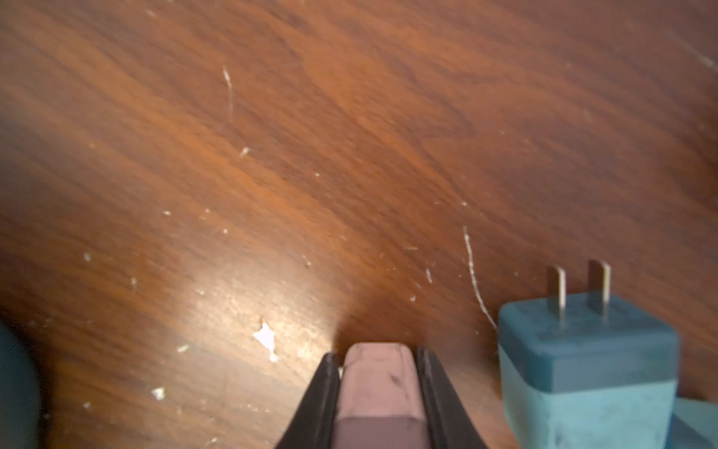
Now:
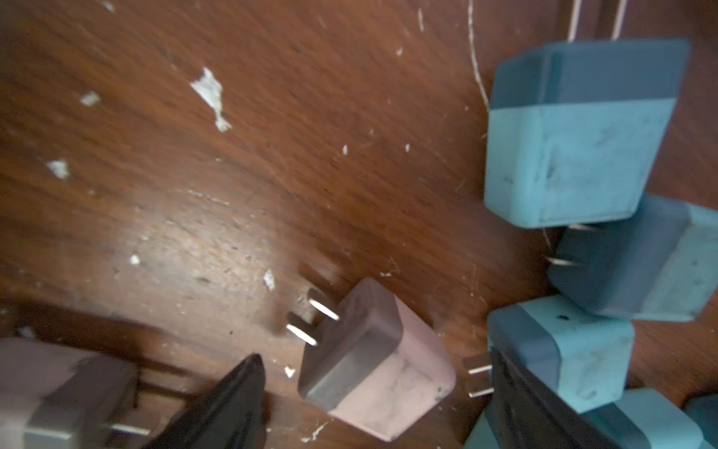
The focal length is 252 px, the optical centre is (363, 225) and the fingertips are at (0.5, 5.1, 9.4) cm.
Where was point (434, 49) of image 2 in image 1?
[443, 294]
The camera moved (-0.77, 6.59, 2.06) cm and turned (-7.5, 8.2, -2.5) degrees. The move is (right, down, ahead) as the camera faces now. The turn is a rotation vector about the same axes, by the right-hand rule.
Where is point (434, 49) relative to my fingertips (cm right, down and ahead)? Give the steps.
Match in image 1: (443, 294)
Lens distortion: small
With the camera's turn undone = (443, 294) rotated by (7.5, -8.2, 2.5) degrees = (401, 260)
Disparity in y = 260 - 49 = 211 px
Pixels from centre = 260 - 225 = 35 px
Depth = (focal length * move down - pixels from centre * move ahead) / disparity = (252 * 6.59 - 35 * 2.06) / 211 = (1660.68 - 72.1) / 211 = 1588.58 / 211 = 7.5 cm
Right of the camera: about 2.1 cm
Down from the camera: about -4.9 cm
Offset = (right, down, depth) - fingertips = (2.1, -4.9, 7.5) - (0.5, 5.1, 9.4) = (1.6, -10.0, -1.9) cm
Would closing now pinch that exact spot? no
